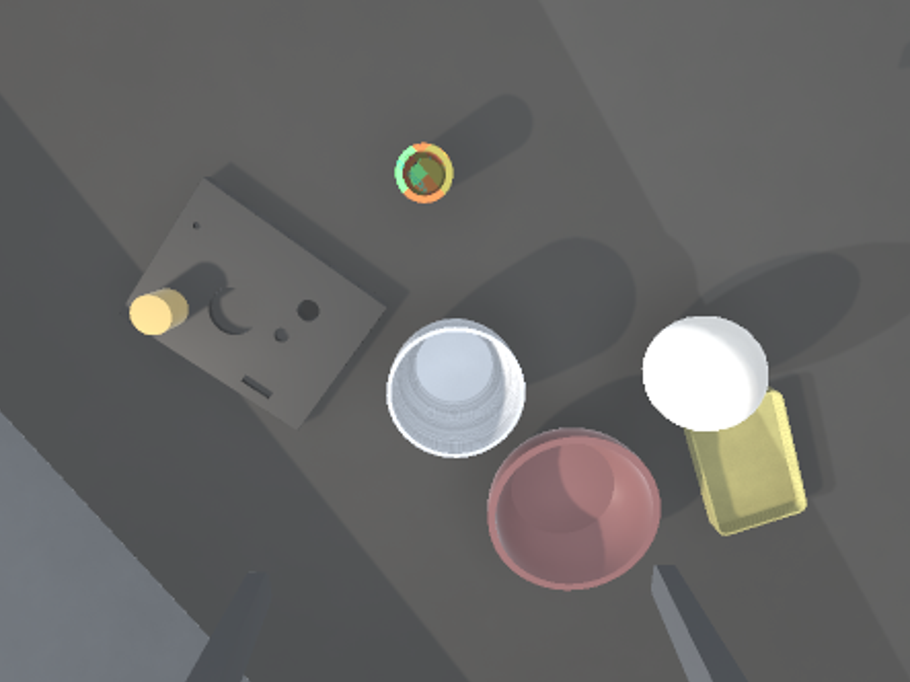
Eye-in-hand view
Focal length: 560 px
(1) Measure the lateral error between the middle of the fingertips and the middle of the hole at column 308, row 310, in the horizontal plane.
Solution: 92 mm
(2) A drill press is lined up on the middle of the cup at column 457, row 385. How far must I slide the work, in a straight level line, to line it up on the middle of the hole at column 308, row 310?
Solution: 95 mm
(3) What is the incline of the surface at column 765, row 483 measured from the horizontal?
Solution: 0°
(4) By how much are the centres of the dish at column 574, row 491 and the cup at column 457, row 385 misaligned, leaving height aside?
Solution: 113 mm
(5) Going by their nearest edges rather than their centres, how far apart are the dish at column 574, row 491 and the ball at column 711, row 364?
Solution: 29 mm
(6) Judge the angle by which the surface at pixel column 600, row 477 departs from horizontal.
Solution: 1°
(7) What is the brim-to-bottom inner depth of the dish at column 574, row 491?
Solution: 34 mm
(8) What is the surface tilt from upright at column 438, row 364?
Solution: 90°
